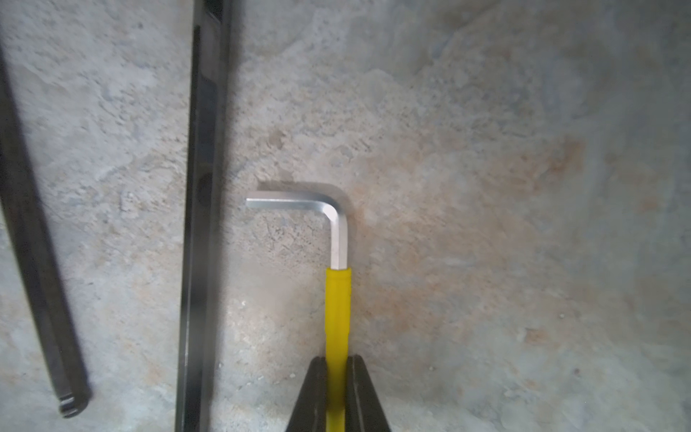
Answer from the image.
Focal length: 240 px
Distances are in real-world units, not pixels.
est. distance the spot at pixel 226,53 to the spot at pixel 342,30 = 41mm
camera-to-spot at pixel 319,78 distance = 88mm
the spot at pixel 226,53 z-depth = 85mm
measured depth of the spot at pixel 342,30 = 86mm
the spot at pixel 171,122 distance from viewpoint = 90mm
lens-to-spot at pixel 519,112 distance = 87mm
